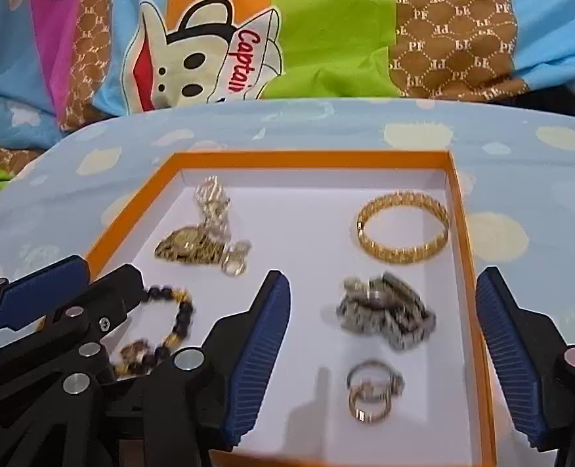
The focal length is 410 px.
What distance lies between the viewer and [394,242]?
231 millimetres

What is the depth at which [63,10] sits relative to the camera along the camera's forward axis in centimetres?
51.7

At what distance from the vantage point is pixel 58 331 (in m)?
0.10

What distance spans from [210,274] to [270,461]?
13.4 centimetres

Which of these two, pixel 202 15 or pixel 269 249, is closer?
pixel 269 249

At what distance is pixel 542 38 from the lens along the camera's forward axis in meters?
0.35

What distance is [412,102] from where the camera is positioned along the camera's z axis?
1.222 ft

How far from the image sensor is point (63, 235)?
0.29 meters

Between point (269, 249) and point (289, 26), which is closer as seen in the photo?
point (269, 249)

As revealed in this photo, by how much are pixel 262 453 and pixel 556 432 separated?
0.12 m

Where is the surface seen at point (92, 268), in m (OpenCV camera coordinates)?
(-0.116, 0.023, 0.219)

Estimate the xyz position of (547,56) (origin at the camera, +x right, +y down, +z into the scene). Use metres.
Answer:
(0.275, -0.189, 0.342)

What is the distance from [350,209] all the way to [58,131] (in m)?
0.52

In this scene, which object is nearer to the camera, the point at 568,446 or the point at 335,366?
the point at 568,446

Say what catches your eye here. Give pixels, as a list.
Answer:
- gold cuff bangle (404, 227)
- grey metal link bracelet (388, 311)

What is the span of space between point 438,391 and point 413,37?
1.264 feet

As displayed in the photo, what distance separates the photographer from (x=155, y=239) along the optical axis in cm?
26.8

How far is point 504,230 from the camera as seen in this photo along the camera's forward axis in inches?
8.73
